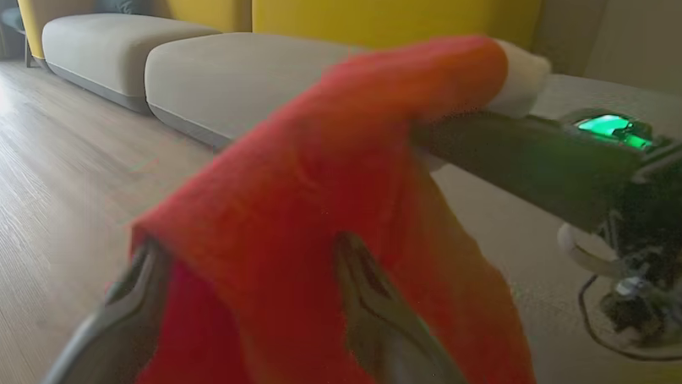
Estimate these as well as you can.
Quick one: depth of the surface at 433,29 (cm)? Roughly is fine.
136 centimetres

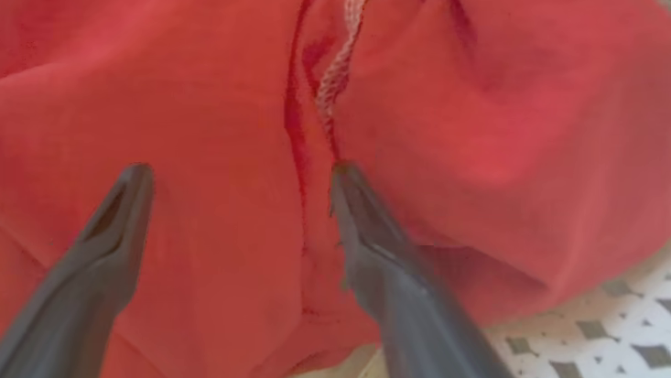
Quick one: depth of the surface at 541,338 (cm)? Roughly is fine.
14 centimetres

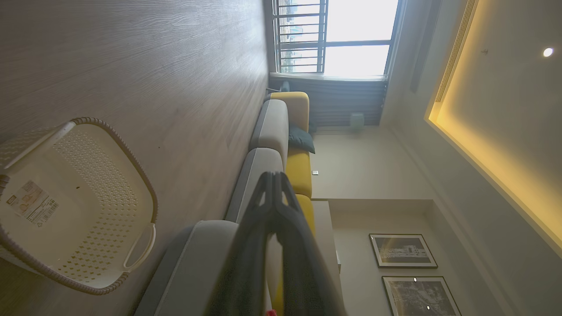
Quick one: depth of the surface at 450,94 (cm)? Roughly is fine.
293 centimetres

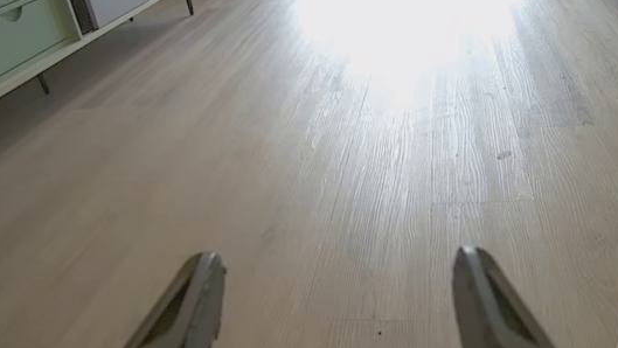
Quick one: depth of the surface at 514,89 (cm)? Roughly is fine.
139 centimetres

